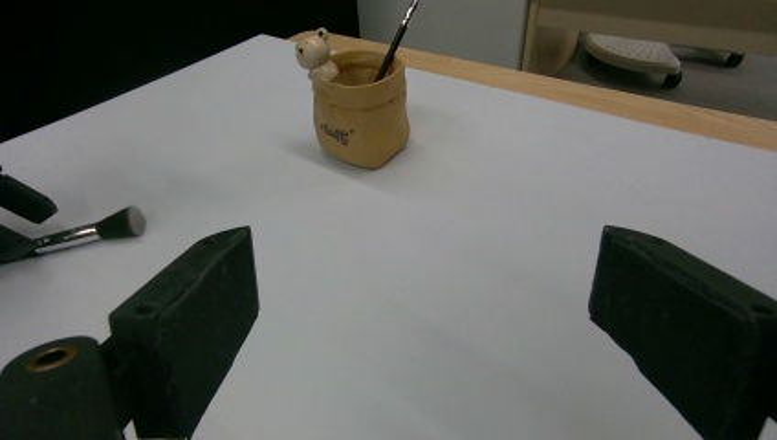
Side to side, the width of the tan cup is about 7.6 centimeters.
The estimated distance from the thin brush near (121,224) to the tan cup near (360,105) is 20.1 centimeters.
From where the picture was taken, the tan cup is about 30.3 centimeters away.
